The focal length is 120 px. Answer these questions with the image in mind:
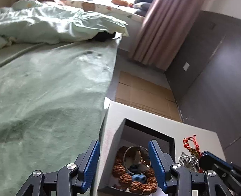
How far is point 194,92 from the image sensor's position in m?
1.033

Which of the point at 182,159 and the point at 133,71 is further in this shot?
the point at 133,71

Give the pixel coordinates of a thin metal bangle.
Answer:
(136, 158)

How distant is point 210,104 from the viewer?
79.0 cm

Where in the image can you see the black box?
[148, 138]

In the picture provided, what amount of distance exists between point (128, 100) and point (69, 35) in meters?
0.709

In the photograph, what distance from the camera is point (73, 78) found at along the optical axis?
32.3 cm

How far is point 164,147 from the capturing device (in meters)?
0.210

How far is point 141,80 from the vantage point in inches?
53.73

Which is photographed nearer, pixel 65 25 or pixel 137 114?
pixel 137 114

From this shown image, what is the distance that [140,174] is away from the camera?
168 mm

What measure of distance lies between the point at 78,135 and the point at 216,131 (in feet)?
2.945

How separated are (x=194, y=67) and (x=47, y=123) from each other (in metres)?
1.355

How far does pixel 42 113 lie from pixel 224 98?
40.38 inches

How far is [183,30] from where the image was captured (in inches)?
50.13

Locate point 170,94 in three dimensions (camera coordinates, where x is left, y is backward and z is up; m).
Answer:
(-0.589, -1.368, 0.048)

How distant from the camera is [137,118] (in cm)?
29.5

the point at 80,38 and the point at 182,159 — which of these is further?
the point at 80,38

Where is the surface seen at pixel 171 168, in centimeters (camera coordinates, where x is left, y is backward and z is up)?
(-3.6, -7.1, -4.9)
